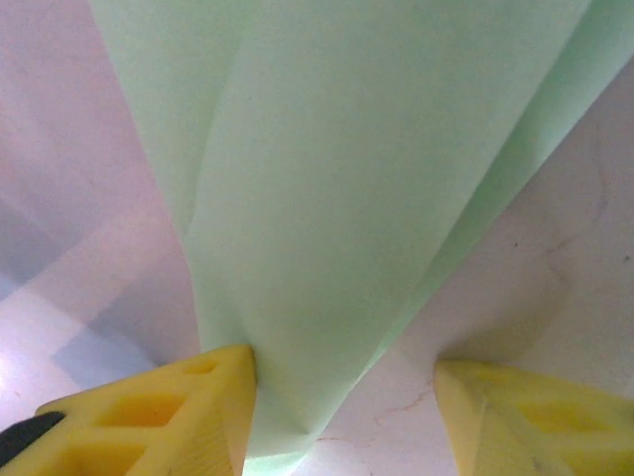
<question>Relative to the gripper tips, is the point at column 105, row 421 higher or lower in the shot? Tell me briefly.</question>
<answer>In the shot, the point at column 105, row 421 appears lower than the gripper tips.</answer>
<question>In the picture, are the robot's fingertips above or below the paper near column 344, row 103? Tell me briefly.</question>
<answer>The robot's fingertips appear below the paper near column 344, row 103 in the picture.</answer>
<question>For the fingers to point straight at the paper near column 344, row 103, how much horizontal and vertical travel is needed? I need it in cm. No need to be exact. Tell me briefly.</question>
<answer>Move 0 centimetres left and 6 centimetres up to align with the paper near column 344, row 103.</answer>
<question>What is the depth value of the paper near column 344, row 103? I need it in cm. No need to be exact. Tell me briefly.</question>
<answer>It's about 6 centimetres away.</answer>
